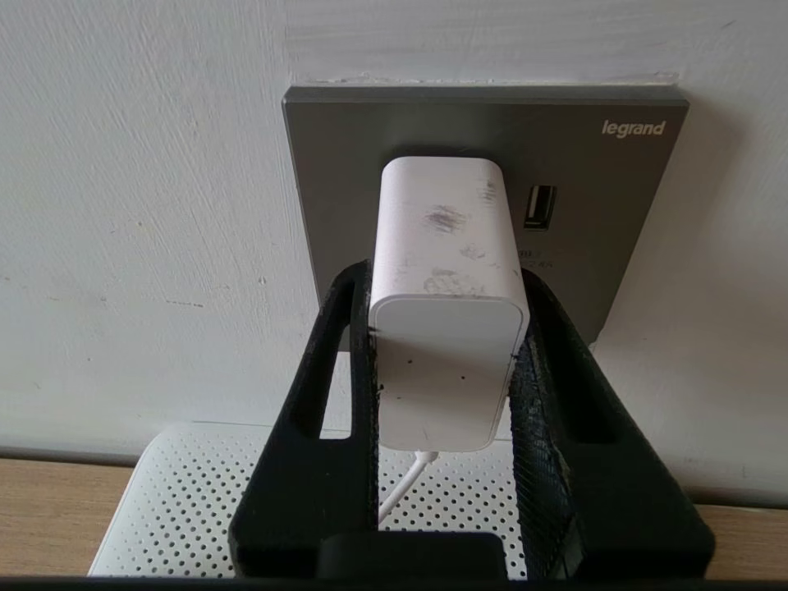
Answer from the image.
The actual length of the small white adapter is close to 0.071 m.
The true width of the small white adapter is 0.029 m.
For the dark grey wall socket versus the flat white router, closer to the camera is the dark grey wall socket.
